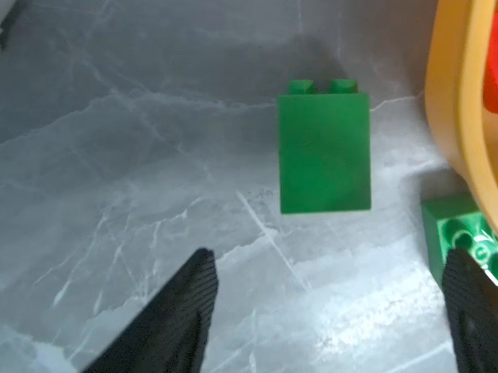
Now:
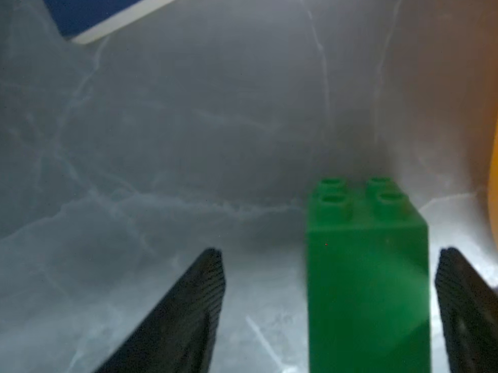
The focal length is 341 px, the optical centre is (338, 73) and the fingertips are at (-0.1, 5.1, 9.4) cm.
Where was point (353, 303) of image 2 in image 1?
[314, 152]
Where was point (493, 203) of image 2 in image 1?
[427, 102]
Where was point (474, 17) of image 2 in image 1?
out of view
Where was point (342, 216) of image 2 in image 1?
[307, 92]
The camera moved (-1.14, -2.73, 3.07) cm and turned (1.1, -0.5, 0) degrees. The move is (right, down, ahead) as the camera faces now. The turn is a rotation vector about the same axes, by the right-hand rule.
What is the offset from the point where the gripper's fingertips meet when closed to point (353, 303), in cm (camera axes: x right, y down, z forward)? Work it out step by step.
Same point in image 1: (314, 152)
Lens distortion: small
Without the rotation = (314, 152) rotated by (-1.1, 0.5, 0) degrees = (317, 159)
Disparity in y = 159 - 303 = -144 px
Pixels from centre = 159 - 73 = 86 px
Depth = (focal length * move down - pixels from centre * move ahead) / disparity = (341 * (-2.73) - 86 * 3.07) / (-144) = (-930.93 - 264.02) / (-144) = -1194.95 / (-144) = 8.3 cm
Right of the camera ≈ 0.4 cm
Down from the camera ≈ 5.3 cm
Offset = (right, down, depth) - fingertips = (0.4, 5.3, 8.3) - (-0.1, 5.1, 9.4) = (0.5, 0.2, -1.1) cm
Would closing now pinch that exact spot? yes
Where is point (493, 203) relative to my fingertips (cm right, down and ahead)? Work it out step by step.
Same point in image 1: (427, 102)
Lens distortion: small
Without the rotation = (427, 102) rotated by (-1.1, 0.5, 0) degrees = (430, 109)
Disparity in y = 109 - 203 = -94 px
Pixels from centre = 109 - 73 = 36 px
Depth = (focal length * move down - pixels from centre * move ahead) / disparity = (341 * (-2.73) - 36 * 3.07) / (-94) = (-930.93 - 110.52) / (-94) = -1041.45 / (-94) = 11.1 cm
Right of the camera ≈ 5.1 cm
Down from the camera ≈ 4.0 cm
Offset = (right, down, depth) - fingertips = (5.1, 4.0, 11.1) - (-0.1, 5.1, 9.4) = (5.2, -1.1, 1.7) cm
Would closing now pinch that exact spot? no
